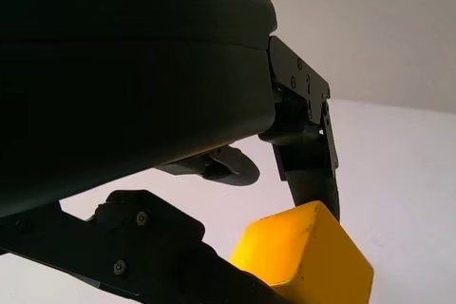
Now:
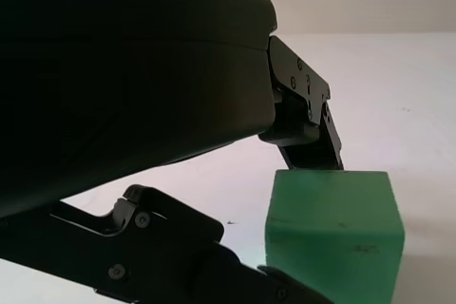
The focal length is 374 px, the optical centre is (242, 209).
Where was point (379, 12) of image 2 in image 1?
[338, 95]
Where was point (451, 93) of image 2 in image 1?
[410, 222]
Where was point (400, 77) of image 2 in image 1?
[357, 191]
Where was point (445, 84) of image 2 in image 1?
[403, 206]
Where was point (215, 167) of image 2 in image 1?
out of view
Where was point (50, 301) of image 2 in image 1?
out of view
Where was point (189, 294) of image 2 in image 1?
on the gripper
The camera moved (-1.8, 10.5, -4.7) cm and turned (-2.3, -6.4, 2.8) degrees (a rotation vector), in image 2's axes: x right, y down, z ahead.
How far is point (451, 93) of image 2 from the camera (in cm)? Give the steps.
In image 1: (410, 222)
Lens distortion: small
With the camera's turn undone = (410, 222) rotated by (2.3, 6.4, -2.8) degrees = (463, 198)
Shift in y = 198 − 93 = 105 px
Pixels from centre = 198 − 209 = -11 px
Depth = (focal length × move down − pixels from centre × move ahead) / shift = (374 × 10.5 − (-11) × (-4.7)) / 105 = (3927 − 51.7) / 105 = 3875.3 / 105 = 36.9 cm
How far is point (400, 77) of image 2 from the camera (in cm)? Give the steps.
In image 1: (357, 191)
Lens distortion: small
With the camera's turn undone = (357, 191) rotated by (2.3, 6.4, -2.8) degrees = (404, 168)
Shift in y = 168 − 77 = 91 px
Pixels from centre = 168 − 209 = -41 px
Depth = (focal length × move down − pixels from centre × move ahead) / shift = (374 × 10.5 − (-41) × (-4.7)) / 91 = (3927 − 192.7) / 91 = 3734.3 / 91 = 41.0 cm
